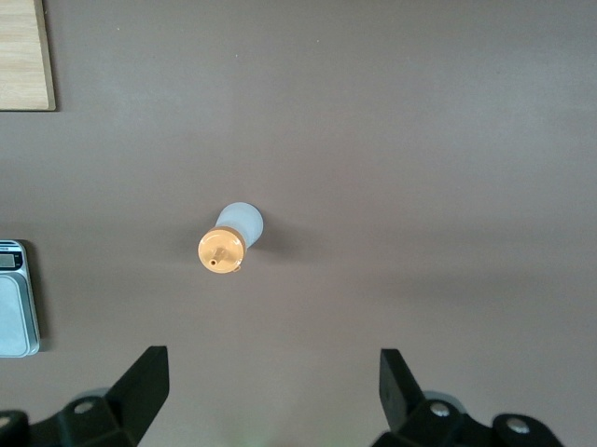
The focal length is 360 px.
### Please report the distance between the lens and the point at [529, 91].
A) 24.5 centimetres B) 51.3 centimetres
B) 51.3 centimetres

### Estimate how far from the lens the point at [479, 267] is.
A) 26.4 centimetres B) 12.2 centimetres C) 57.1 centimetres D) 123.5 centimetres
C) 57.1 centimetres

### What depth does the camera see the point at [7, 133] at?
A) 107.4 centimetres B) 208.6 centimetres C) 405.3 centimetres D) 55.3 centimetres
D) 55.3 centimetres

### Is the distance from the camera to the point at [258, 15] greater than the distance to the sauce at [229, 240]?
A) No B) Yes
B) Yes

### Can you estimate how far the sauce at [229, 240] is from the point at [110, 139]?
A) 29.2 centimetres B) 17.5 centimetres
A) 29.2 centimetres

